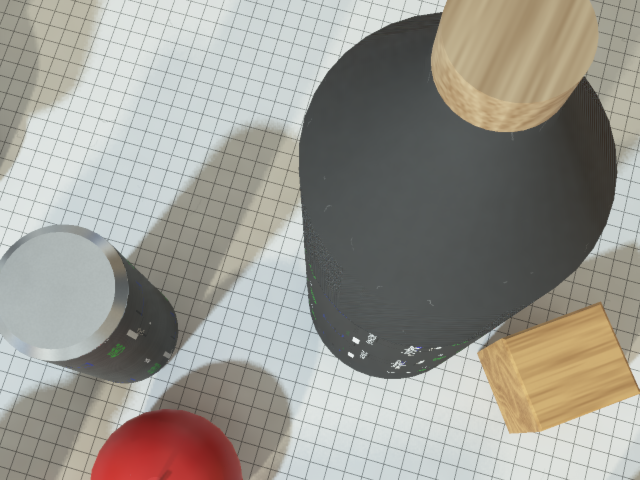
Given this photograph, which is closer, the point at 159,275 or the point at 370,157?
the point at 370,157

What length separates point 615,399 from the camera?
0.395 metres

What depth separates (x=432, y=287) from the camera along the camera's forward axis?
0.754 ft

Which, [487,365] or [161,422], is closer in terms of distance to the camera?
[161,422]

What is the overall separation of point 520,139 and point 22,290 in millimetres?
220

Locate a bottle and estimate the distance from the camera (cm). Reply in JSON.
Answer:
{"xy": [451, 178], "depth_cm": 20.1}

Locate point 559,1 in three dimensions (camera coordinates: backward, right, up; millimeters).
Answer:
(-172, 46, 46)

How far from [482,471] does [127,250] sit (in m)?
0.218

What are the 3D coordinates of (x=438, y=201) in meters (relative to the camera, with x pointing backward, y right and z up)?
(-0.207, 0.027, 0.009)

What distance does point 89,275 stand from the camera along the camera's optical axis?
1.115ft

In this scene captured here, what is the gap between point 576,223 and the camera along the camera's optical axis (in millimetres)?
226

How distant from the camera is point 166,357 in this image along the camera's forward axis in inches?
17.81

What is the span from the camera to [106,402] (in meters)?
0.461

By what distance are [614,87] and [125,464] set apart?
0.328 m

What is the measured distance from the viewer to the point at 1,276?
13.38 inches

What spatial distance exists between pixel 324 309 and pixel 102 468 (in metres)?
0.133

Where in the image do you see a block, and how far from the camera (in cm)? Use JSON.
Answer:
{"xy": [558, 371], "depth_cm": 39.8}

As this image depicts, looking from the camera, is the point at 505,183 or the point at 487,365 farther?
the point at 487,365

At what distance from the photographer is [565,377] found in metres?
0.398
